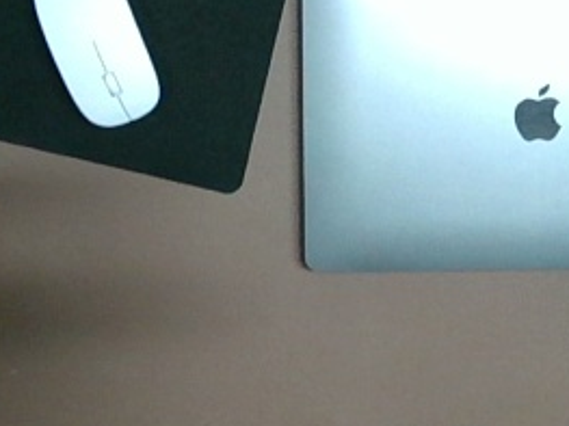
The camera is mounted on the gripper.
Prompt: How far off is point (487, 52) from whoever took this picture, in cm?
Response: 53.9

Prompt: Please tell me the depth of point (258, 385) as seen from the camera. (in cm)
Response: 58.8

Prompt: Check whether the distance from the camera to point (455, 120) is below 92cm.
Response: Yes

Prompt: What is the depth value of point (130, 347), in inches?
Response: 22.9

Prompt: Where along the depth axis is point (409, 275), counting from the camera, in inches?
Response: 22.6

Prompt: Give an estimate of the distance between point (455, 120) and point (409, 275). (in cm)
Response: 10.9

